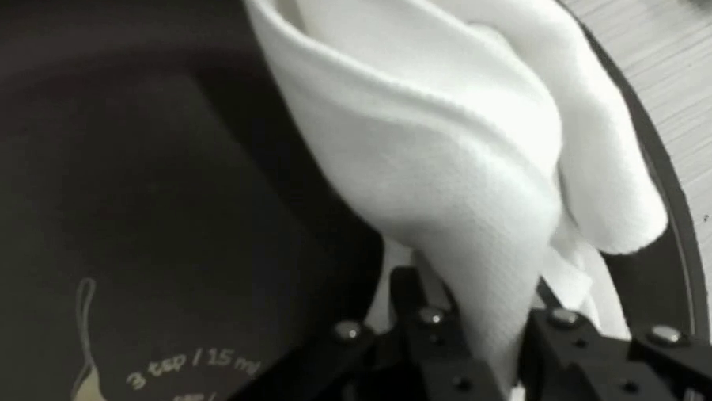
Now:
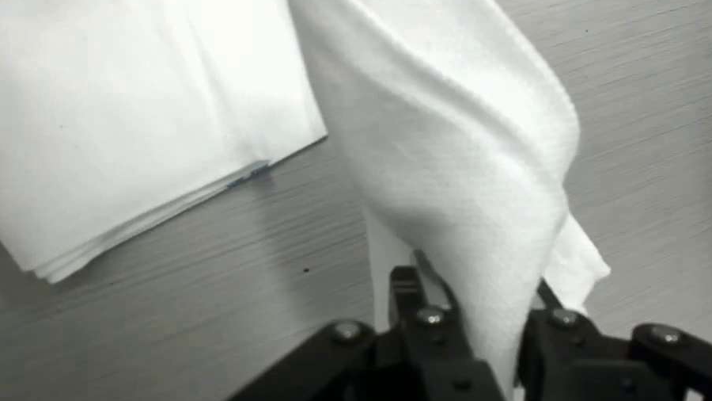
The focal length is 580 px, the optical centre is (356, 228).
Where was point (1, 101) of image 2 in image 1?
out of view
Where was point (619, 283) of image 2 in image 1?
out of view
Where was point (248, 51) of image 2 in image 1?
out of view
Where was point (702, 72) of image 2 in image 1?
out of view
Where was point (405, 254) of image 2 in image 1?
moved
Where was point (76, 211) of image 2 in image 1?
out of view
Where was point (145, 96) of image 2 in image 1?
out of view
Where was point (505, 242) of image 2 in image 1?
moved
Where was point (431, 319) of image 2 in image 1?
on the gripper
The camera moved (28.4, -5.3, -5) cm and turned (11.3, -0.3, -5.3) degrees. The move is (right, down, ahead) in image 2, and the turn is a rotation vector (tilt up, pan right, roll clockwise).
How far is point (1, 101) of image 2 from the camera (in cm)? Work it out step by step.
Match in image 1: out of view, so can't triangulate
Depth ≈ 25.6 cm
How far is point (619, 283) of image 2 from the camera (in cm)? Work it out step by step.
Match in image 1: out of view, so can't triangulate
Depth ≈ 37.4 cm
